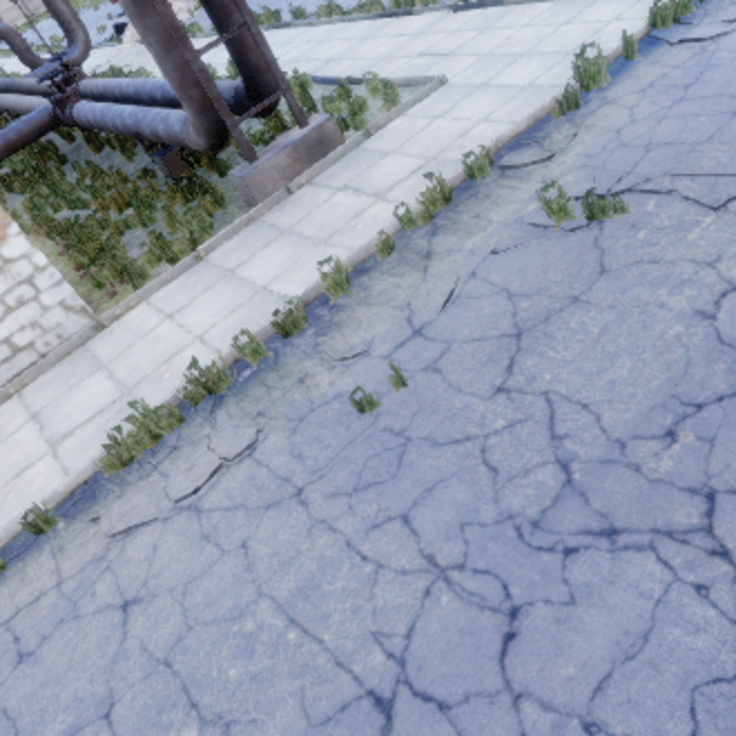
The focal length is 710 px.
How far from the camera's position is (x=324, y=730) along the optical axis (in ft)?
13.9

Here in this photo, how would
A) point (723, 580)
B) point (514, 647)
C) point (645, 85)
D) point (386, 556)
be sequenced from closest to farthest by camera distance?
point (723, 580)
point (514, 647)
point (386, 556)
point (645, 85)

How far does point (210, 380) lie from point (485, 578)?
4.05 m

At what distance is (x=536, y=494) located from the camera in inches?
190

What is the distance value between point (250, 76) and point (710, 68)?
6.52 m

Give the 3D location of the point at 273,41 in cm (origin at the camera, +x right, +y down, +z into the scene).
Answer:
(-251, -909, 2071)

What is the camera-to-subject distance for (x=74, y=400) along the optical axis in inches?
353

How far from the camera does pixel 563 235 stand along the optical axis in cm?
707

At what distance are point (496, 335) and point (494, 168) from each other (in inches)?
133

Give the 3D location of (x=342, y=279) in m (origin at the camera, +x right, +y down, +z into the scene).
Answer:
(-0.24, -0.97, 8.09)

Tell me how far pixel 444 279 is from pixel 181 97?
5.74 meters

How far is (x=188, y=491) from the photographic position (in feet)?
21.2

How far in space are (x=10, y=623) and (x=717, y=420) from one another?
19.4 feet

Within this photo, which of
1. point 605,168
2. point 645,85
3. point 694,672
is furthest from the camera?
point 645,85

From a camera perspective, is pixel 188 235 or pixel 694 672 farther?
pixel 188 235

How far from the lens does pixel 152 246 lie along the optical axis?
439 inches

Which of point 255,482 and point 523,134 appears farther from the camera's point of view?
point 523,134

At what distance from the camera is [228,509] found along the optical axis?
619cm

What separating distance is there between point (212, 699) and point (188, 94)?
8593 millimetres

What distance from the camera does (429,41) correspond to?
1429 cm

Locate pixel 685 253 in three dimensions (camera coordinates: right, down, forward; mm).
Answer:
(2803, -1003, 6015)

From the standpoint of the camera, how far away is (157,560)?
6.11 metres

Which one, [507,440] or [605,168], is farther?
[605,168]
